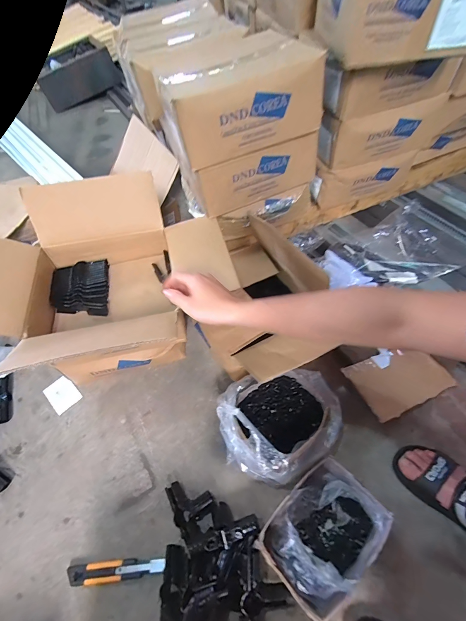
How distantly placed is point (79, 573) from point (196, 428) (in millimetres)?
332

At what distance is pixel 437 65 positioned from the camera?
1.957 ft

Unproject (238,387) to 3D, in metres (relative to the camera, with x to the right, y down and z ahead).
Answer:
(0.012, 0.172, 0.654)

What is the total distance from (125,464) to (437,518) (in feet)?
2.166

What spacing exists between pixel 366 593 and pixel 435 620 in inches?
4.39

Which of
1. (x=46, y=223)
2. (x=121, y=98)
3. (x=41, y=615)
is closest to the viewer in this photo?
(x=41, y=615)

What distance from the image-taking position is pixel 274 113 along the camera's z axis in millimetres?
593

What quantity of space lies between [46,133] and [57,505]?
1954 mm

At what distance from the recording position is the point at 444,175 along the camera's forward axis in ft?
3.641

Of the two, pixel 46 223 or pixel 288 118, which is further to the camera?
pixel 46 223

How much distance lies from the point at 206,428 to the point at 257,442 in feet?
0.590

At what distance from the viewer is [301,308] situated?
16.29 inches

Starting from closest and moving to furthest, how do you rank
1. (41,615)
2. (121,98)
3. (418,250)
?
1. (41,615)
2. (418,250)
3. (121,98)

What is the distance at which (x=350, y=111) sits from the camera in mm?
708

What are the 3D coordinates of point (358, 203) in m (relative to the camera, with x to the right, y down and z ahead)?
(0.416, -0.356, 0.970)

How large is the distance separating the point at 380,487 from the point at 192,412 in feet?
1.475

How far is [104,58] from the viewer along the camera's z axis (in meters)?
1.752

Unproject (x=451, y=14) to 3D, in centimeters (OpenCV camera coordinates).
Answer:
(38.4, -52.1, 51.4)

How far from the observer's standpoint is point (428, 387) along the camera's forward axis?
2.404 ft

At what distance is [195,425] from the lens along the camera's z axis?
0.718 m

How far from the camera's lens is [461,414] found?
702mm

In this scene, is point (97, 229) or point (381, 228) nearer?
point (97, 229)
